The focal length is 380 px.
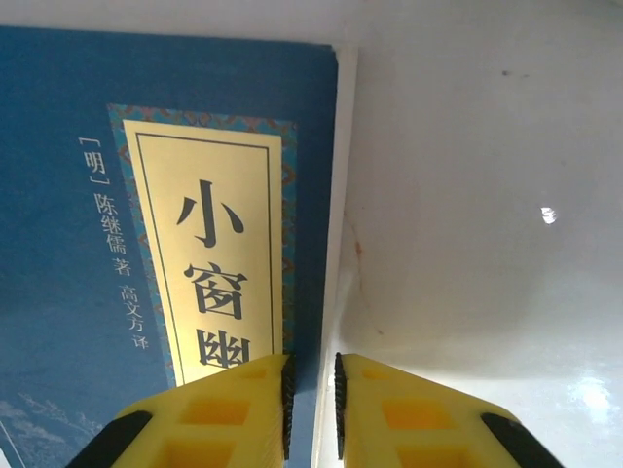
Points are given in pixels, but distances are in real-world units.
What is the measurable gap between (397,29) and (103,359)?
4.37 inches

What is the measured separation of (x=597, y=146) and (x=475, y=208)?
0.82 inches

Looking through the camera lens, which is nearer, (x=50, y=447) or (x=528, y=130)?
(x=528, y=130)

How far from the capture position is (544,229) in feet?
0.230

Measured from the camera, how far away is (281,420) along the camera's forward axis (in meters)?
0.078

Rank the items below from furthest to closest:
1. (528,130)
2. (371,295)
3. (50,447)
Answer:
1. (50,447)
2. (371,295)
3. (528,130)

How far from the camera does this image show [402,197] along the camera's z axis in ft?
0.242

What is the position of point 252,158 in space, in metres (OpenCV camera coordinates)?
(-0.011, -0.014, 0.071)

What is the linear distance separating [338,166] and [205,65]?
0.093ft

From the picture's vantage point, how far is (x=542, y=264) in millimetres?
73

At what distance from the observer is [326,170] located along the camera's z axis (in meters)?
0.070

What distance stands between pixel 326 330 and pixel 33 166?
74mm

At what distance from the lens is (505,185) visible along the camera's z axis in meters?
0.068

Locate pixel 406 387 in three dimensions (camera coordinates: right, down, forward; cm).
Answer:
(1.8, 2.9, 7.2)

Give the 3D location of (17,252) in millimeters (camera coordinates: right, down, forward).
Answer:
(-74, 5, 96)

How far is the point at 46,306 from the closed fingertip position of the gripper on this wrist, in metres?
0.075

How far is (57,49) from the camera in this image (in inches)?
2.71

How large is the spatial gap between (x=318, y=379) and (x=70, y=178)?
2.89 inches

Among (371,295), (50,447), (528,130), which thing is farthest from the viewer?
(50,447)

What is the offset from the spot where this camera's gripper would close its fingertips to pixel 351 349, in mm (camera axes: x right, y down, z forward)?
(9, -5, 0)

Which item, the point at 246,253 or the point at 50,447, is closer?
the point at 246,253

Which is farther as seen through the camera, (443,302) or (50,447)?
(50,447)

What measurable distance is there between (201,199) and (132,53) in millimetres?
28

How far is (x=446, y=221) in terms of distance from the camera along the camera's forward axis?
74 mm

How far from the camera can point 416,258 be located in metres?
0.079

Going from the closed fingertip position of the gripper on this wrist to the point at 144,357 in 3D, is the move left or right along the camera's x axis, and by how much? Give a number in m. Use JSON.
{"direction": "left", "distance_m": 0.047}

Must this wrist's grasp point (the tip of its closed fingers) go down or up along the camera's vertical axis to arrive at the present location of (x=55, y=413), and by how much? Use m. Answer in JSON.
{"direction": "down", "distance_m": 0.027}
